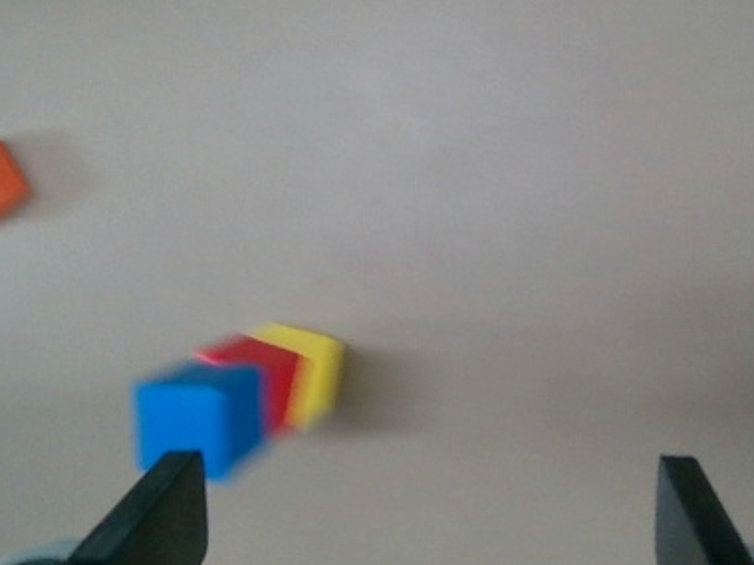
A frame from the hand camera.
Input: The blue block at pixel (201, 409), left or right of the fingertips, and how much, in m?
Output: left 0.138 m
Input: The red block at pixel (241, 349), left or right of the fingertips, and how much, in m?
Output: left 0.141 m
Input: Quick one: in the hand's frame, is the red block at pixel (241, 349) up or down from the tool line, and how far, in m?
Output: down 0.071 m
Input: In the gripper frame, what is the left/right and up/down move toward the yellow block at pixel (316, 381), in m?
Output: left 0.103 m, then down 0.105 m
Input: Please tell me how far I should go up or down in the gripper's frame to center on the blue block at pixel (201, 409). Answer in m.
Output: down 0.079 m
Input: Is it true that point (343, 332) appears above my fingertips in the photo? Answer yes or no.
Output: yes
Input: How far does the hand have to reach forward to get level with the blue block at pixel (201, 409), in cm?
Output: 22.9 cm
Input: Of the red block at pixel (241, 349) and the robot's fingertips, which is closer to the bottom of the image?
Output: the robot's fingertips
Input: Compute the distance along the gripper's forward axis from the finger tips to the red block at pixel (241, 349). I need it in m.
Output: 0.305 m
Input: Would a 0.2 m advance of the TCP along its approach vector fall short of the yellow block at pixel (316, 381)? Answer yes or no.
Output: yes
